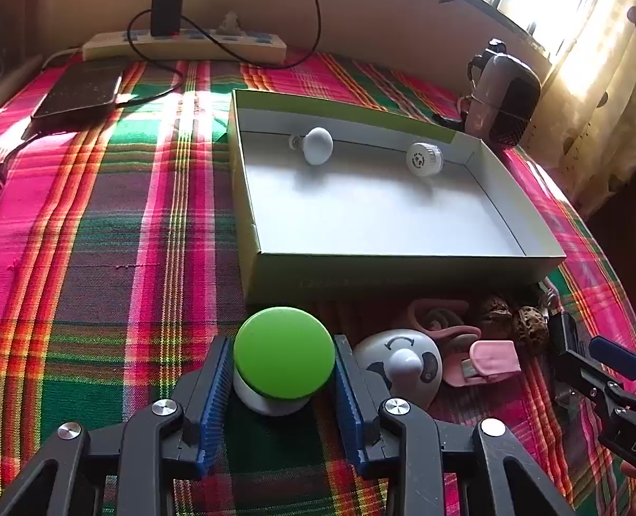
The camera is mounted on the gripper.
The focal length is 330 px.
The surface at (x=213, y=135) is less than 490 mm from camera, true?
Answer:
yes
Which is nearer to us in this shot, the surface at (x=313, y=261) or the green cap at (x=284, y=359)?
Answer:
the green cap at (x=284, y=359)
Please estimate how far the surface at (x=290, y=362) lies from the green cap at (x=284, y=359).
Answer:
about 2 mm
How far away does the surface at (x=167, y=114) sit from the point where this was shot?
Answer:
about 220 mm
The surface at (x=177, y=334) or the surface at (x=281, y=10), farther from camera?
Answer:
the surface at (x=281, y=10)
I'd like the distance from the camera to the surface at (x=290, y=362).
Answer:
about 98 mm
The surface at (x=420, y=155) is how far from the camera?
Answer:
about 244 mm
